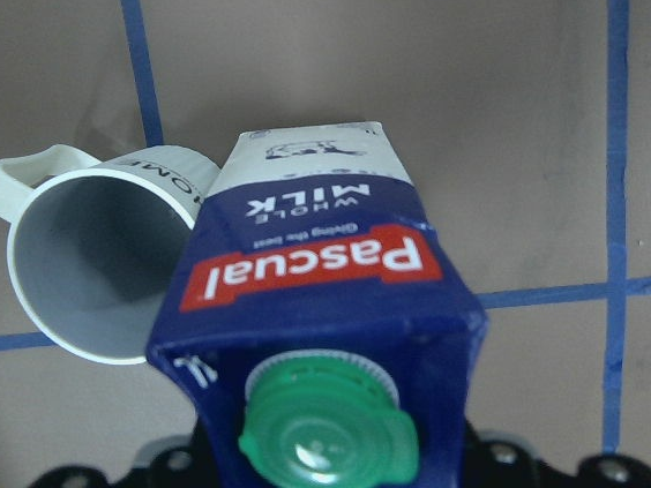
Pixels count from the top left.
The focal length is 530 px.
Q1. sideways move needed to align with the cup? Roughly is fine.
A1. 110 mm left

Q2. Which way, up or down in the wrist camera picture, should the jaws move so they point straight at the cup?
A2. up

Q3. How far does the arm still need to advance before the fingertips are even with the cup? Roughly is fine.
A3. roughly 129 mm

